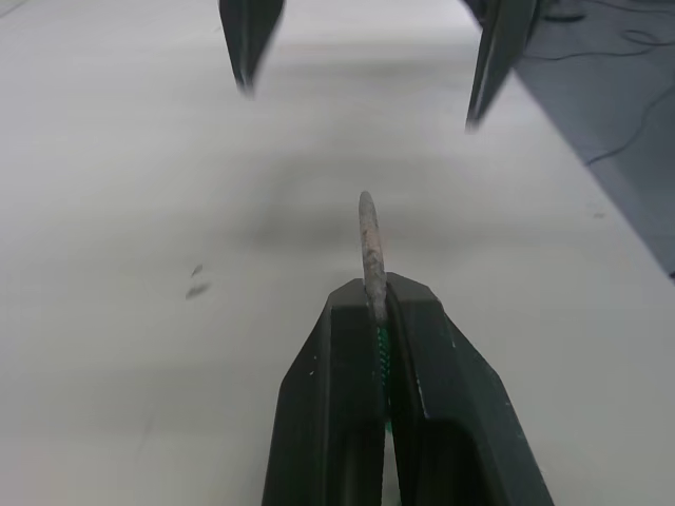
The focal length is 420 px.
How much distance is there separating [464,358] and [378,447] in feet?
0.06

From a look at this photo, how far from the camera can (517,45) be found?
10.3 centimetres

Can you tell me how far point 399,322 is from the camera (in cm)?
7.2

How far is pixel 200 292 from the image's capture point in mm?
143

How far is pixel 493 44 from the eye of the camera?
0.332 feet

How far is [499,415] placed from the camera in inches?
2.39

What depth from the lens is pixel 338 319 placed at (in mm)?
72

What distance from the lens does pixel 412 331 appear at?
6.9 cm

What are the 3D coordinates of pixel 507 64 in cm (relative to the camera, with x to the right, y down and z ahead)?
(4.3, -4.7, 10.4)

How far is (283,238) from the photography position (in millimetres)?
159

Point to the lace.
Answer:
[367,248]

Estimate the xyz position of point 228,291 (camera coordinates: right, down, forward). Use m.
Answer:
(-0.037, 0.014, 0.143)

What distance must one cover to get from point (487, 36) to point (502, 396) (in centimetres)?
8.6
